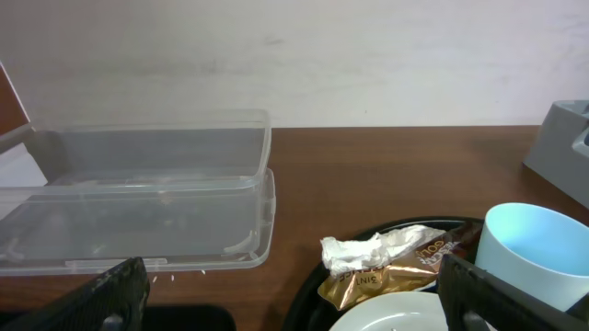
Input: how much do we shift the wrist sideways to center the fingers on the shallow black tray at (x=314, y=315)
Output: 1.7cm to the right
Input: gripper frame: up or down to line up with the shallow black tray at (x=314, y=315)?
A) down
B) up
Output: A
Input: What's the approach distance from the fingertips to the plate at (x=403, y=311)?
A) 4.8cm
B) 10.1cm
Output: B
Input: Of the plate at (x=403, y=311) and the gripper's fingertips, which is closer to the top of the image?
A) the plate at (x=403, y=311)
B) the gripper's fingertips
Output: B
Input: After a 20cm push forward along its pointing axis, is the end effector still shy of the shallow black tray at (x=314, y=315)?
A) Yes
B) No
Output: B
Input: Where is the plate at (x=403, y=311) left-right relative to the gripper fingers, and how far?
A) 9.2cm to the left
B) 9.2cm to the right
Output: B
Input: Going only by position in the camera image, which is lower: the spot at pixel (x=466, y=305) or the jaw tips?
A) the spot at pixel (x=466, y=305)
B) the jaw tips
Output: A
